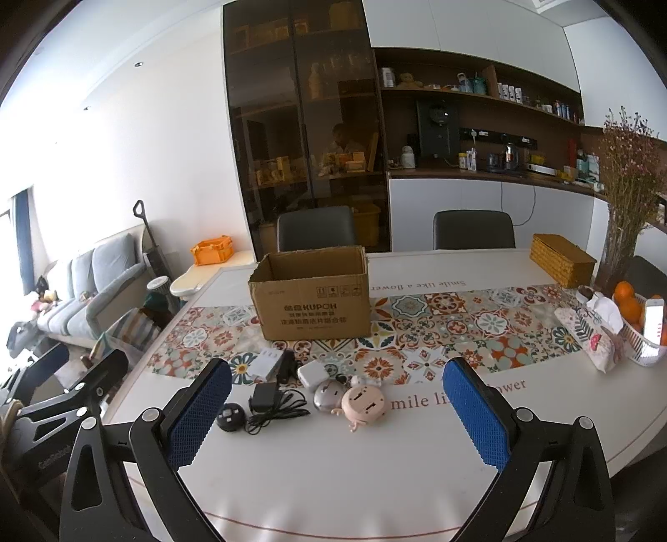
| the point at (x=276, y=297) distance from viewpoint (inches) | 19.2 |
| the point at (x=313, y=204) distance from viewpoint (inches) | 56.2 |
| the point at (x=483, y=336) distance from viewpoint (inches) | 18.9 |
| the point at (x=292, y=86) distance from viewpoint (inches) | 41.8 |
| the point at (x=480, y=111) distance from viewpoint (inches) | 48.7 |
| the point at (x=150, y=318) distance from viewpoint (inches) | 25.9 |
